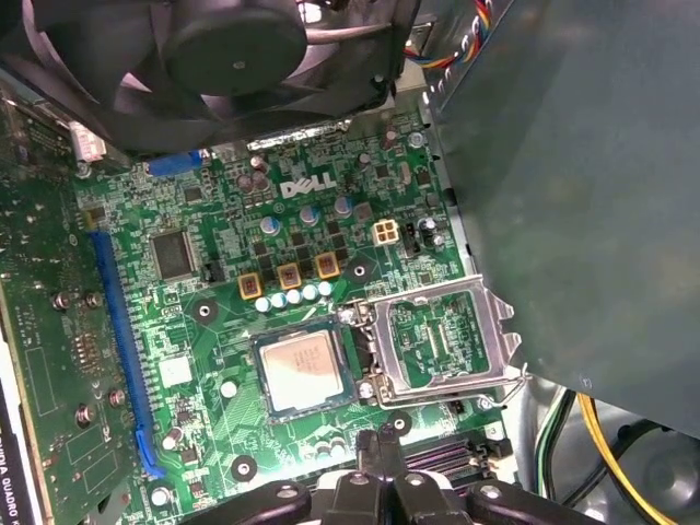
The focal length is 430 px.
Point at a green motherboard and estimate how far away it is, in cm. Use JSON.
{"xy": [238, 252], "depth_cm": 20.5}
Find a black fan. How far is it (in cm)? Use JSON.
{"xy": [178, 76], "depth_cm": 11.1}
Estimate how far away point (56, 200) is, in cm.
16.7
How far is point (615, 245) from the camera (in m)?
0.114
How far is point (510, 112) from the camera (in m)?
0.149
